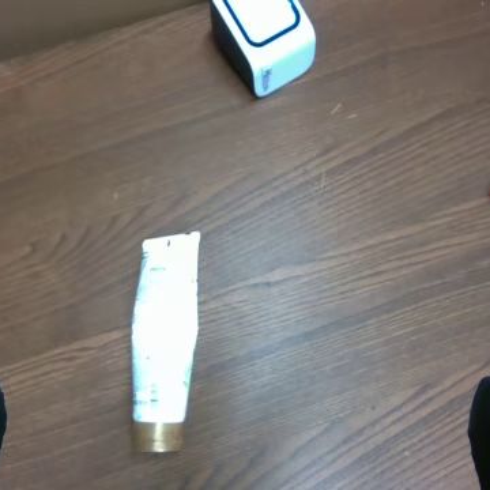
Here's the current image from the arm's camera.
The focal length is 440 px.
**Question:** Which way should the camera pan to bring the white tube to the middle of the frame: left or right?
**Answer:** Left

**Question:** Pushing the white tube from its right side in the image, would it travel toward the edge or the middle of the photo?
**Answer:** The edge

